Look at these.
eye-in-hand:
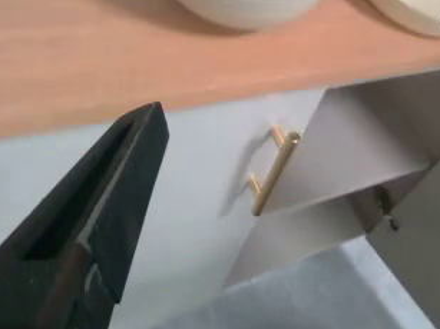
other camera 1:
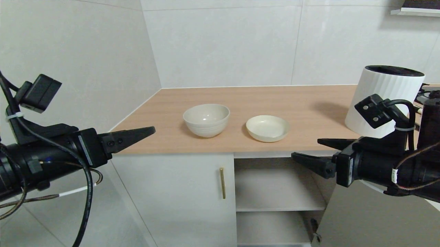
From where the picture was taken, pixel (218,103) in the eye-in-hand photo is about 322mm away.
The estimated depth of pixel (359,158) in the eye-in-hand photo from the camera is 762mm.
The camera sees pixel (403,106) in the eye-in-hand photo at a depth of 825mm.
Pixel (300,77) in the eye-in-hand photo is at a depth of 334mm.
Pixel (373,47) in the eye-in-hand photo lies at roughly 365mm from the camera.
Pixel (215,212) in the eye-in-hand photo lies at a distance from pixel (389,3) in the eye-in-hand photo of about 288mm.
